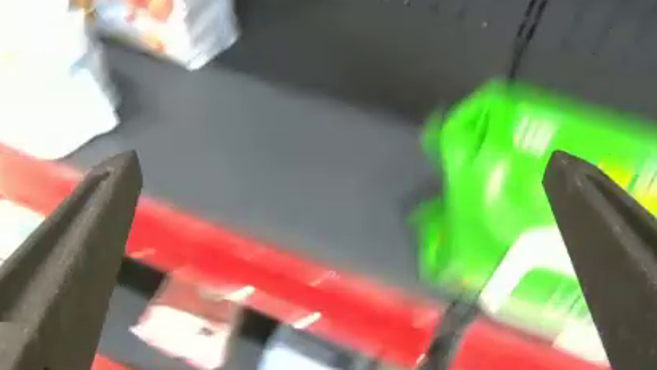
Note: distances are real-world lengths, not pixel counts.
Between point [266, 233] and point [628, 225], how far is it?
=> approx. 9 in
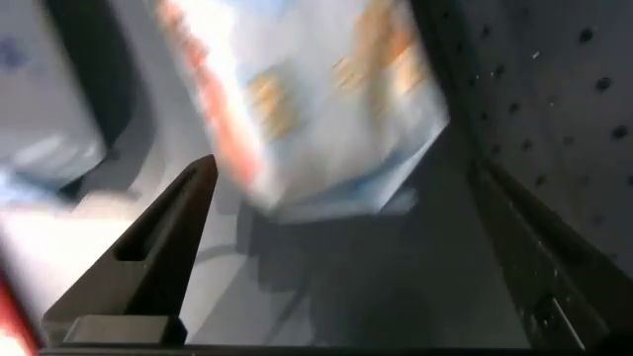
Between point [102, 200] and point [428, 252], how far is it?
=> approx. 8 in
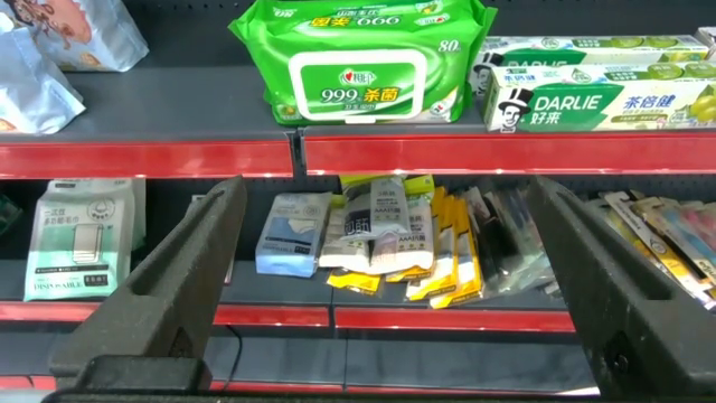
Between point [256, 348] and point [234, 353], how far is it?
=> approx. 3 in
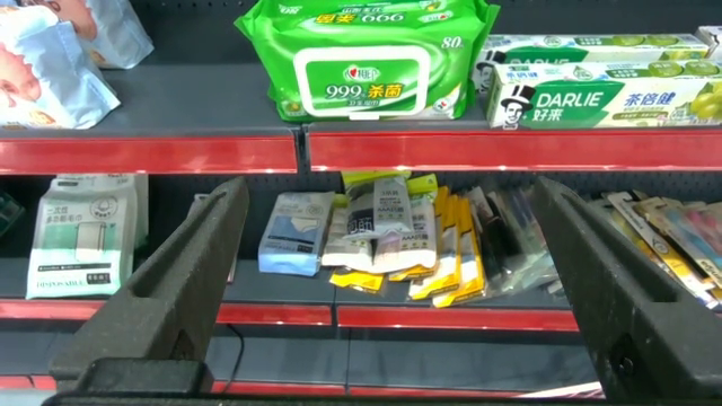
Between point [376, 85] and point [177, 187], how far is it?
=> approx. 28 in
